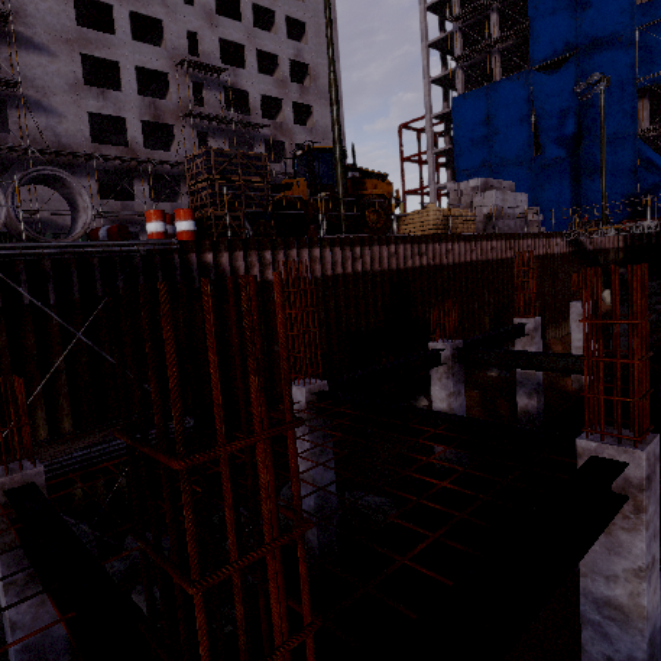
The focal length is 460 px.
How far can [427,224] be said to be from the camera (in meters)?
21.7

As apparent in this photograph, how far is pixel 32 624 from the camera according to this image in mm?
5344

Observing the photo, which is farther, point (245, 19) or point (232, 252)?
point (245, 19)

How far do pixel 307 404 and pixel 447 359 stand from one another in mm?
4961

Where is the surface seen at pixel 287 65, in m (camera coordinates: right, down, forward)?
(-4.40, -25.67, 44.10)

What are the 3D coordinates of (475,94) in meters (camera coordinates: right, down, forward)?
(14.46, -24.21, 48.94)

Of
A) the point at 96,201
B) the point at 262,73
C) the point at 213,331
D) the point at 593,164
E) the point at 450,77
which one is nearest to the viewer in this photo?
the point at 213,331

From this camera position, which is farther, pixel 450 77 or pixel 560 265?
pixel 450 77

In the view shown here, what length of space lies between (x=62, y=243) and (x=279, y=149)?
136 ft

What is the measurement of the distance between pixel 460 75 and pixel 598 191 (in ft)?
64.9

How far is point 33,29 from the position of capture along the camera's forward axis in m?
28.3

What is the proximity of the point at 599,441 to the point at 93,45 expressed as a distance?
3908 cm

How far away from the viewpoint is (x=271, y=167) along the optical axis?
43.1 m

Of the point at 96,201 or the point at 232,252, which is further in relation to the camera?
the point at 96,201

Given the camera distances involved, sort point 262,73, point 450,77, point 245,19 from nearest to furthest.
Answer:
point 245,19 → point 262,73 → point 450,77

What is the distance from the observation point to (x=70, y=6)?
29.9 meters

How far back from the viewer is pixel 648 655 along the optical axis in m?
5.40

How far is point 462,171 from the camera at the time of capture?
5109 centimetres

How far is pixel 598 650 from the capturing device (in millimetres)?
5659

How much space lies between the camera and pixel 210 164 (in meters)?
12.9

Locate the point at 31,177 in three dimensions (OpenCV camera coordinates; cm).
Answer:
(-657, -337, 939)

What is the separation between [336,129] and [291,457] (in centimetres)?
1645

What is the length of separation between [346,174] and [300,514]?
2023cm
